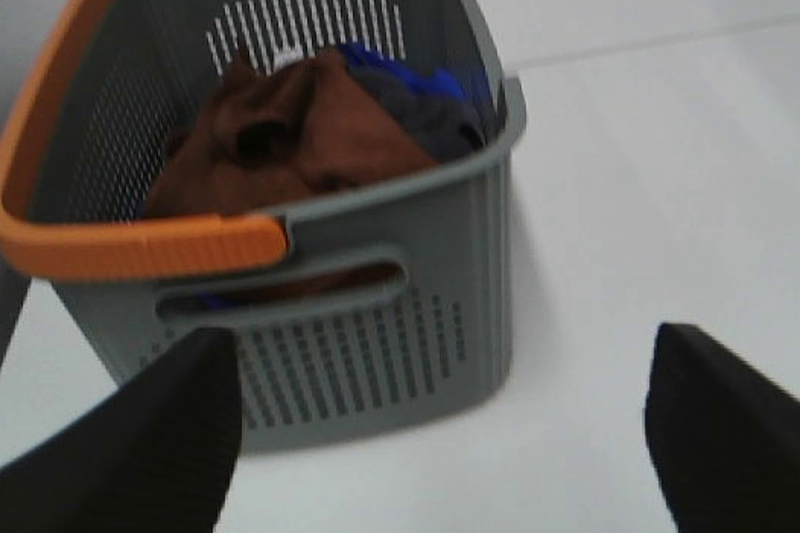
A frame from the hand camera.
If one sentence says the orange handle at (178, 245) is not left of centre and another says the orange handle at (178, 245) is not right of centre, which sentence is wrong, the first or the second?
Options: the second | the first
the first
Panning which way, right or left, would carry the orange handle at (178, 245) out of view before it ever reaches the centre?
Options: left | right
right
